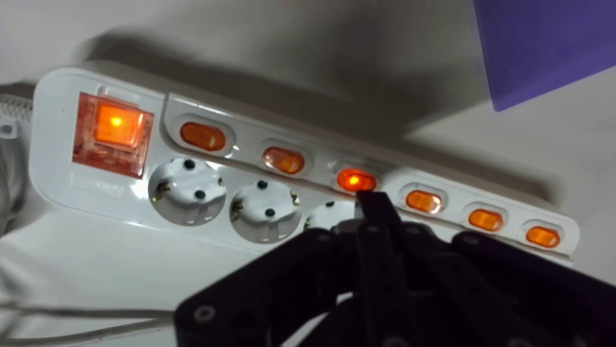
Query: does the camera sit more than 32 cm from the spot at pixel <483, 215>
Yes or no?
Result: No.
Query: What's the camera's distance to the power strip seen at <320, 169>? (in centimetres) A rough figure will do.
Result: 19 cm.
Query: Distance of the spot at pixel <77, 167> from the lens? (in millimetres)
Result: 173 mm.
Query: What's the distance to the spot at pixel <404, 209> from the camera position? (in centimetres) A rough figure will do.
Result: 20 cm.
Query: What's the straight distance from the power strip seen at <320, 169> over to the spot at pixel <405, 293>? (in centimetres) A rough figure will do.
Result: 11 cm.
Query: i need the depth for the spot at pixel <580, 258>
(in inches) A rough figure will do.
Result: 11 in.
